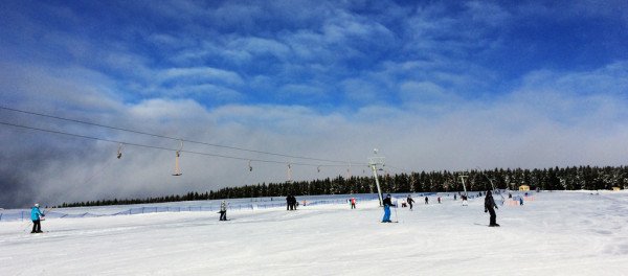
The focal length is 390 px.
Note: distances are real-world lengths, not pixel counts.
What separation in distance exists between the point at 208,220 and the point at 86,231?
11.8 metres

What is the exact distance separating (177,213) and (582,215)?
4280cm

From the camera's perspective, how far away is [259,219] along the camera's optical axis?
1330 inches

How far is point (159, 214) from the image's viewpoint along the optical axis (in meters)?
48.1

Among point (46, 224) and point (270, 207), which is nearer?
point (46, 224)

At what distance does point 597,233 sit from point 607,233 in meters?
0.32

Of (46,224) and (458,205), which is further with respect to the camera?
(458,205)

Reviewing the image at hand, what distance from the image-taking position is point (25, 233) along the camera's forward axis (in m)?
25.1

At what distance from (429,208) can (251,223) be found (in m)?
25.6

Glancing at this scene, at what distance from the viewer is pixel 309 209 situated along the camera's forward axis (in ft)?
173

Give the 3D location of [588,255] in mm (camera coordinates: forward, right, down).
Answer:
(9320, 6592, 2825)

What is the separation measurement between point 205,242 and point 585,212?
26205mm

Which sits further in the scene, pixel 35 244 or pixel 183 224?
pixel 183 224

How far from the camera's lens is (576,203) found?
45375 millimetres

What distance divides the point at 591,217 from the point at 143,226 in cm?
2944

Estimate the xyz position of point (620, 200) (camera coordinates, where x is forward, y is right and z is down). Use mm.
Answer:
(54125, 42655, 8677)

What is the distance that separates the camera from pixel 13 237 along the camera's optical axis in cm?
2155

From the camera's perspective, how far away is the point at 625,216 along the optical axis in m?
22.4

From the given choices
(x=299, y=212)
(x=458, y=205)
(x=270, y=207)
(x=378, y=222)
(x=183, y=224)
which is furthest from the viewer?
(x=270, y=207)

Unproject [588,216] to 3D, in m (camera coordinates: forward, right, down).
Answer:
(22.86, 16.17, 4.65)

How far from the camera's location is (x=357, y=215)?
1264 inches

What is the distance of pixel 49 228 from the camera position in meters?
30.9

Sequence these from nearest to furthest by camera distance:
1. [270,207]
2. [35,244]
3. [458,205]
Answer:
[35,244] → [458,205] → [270,207]
